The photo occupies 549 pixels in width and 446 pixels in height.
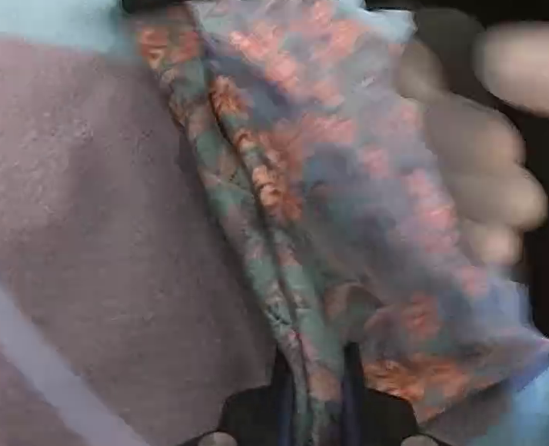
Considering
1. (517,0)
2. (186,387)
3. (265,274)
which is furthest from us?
(265,274)

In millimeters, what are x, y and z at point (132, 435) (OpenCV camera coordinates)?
(-30, 43, 87)

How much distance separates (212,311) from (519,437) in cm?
15.8

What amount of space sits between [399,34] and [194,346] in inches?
15.77

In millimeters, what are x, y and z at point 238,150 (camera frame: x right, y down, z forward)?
(-11, -22, 144)

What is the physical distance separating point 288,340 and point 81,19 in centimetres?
12.6

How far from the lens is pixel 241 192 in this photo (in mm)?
138

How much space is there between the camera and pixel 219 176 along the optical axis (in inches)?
5.41

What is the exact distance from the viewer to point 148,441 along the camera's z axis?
8.9 cm

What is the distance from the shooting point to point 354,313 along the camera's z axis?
0.473ft

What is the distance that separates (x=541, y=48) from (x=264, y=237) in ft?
0.286

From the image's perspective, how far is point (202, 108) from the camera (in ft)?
0.488

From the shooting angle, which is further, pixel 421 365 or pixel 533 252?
pixel 421 365

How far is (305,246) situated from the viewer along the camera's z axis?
14.4cm

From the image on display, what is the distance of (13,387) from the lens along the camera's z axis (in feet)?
0.252

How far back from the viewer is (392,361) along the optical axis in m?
0.143

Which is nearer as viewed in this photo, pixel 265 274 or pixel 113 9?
pixel 265 274

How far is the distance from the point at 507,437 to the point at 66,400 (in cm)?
17.8

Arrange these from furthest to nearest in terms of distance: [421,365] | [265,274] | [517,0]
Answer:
[421,365], [265,274], [517,0]

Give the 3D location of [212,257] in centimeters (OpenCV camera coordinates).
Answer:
(-1.7, 0.9, 12.8)

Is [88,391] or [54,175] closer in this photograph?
[88,391]

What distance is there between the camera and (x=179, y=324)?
11.0 cm
